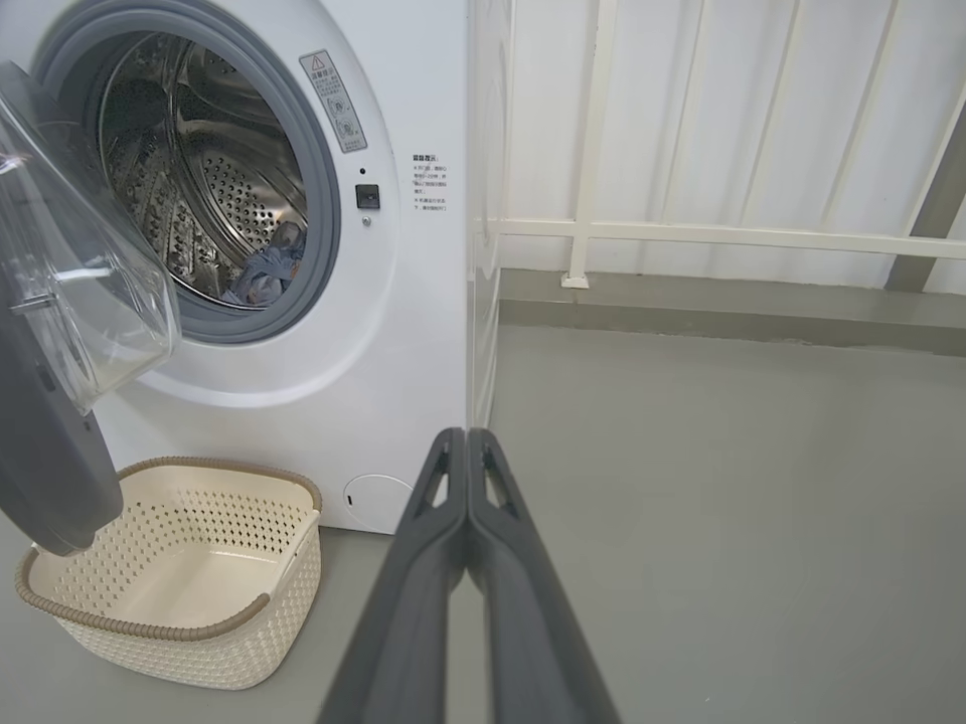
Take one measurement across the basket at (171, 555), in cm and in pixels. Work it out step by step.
Actual size ~ 23.5 cm
Endpoints: (148, 673), (191, 459)
Apparent size = sqrt((191 - 148)**2 + (673 - 459)**2) = 218 px
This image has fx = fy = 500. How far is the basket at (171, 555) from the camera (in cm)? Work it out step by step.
Distance = focal length * actual size / apparent size = 500 * 23.5 / 218 = 53.9 cm
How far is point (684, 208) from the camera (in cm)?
115.8
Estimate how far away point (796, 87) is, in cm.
101.0
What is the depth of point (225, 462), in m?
0.60
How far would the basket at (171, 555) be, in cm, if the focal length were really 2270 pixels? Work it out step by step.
Distance = focal length * actual size / apparent size = 2270 * 23.5 / 218 = 244.7 cm
